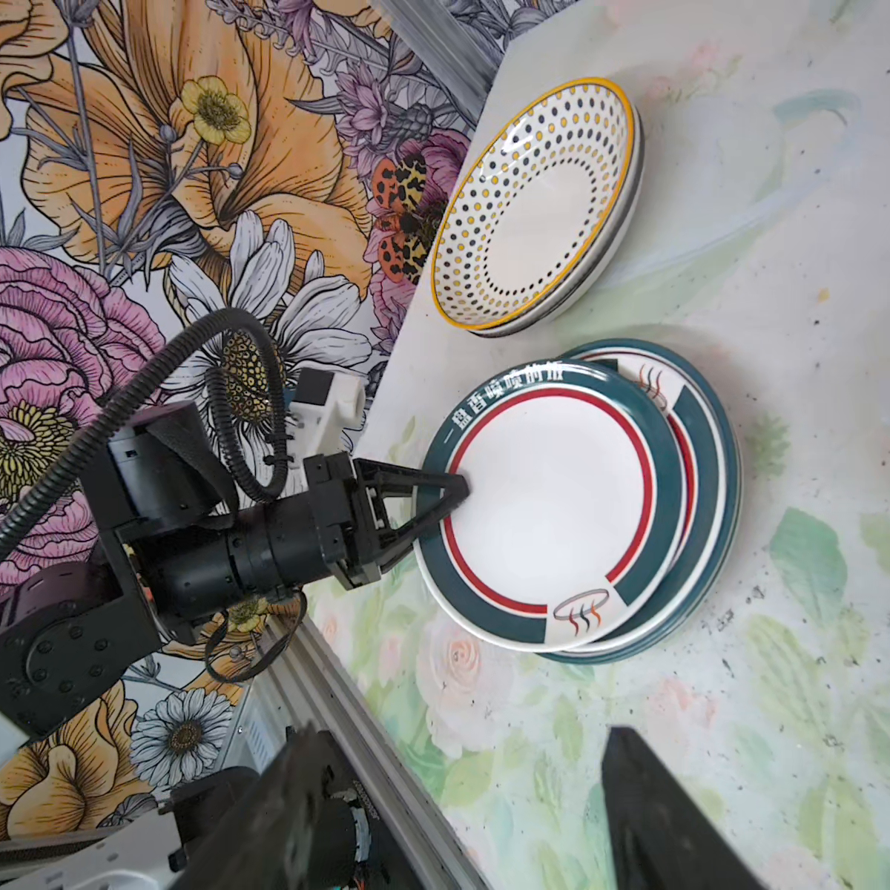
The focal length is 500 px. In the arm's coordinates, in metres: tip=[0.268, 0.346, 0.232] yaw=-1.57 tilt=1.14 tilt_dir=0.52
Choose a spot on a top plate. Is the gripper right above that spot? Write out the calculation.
Top plate: pixel (550, 509)
Where the gripper would land: (802, 732)
Error right in the image ≈ -0.110 m
Error up in the image ≈ 0.127 m
Image right, in the arm's axes = (cos(yaw), sin(yaw)) = (cos(-1.57), sin(-1.57)) = (0.001, -1.000)
Image up, in the arm's axes = (-sin(yaw), cos(yaw)) = (1.000, 0.001)
Move = error right × image right + error up × image up = -0.110 × (0.001, -1.000) + 0.127 × (1.000, 0.001) = (0.127, 0.110) m
Target = tip + move = (0.268, 0.346) + (0.127, 0.110) = (0.395, 0.456) m
Distance to move = √(0.127² + 0.110²) = 0.168 m
Lined up (within 0.02 m)? 0.168 ≥ 0.02, so no
